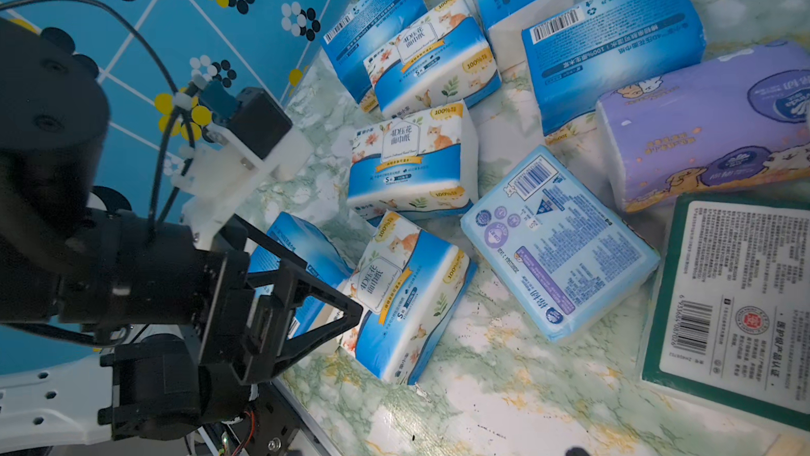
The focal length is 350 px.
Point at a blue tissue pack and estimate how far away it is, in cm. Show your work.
Pixel: (567, 256)
Opposite edges: (498, 184), (613, 307)
Size in pixels = √((613 − 498)² + (307 − 184)²) = 168 px
Physical size ≈ 13.5 cm
Depth = focal length × physical size / size in pixels = 350 × 13.5 / 168 = 28.1 cm
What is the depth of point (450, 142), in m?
0.336
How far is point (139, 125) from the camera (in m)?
0.493
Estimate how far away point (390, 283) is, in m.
0.321
